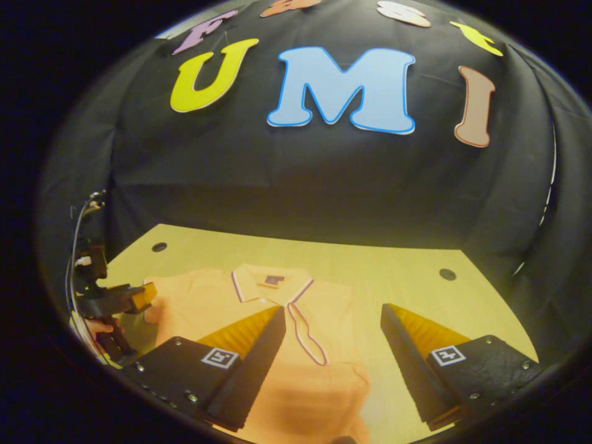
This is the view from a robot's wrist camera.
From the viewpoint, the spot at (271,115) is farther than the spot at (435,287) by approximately 5.9 cm.
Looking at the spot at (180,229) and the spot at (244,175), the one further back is the spot at (180,229).
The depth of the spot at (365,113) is 36.6 cm.
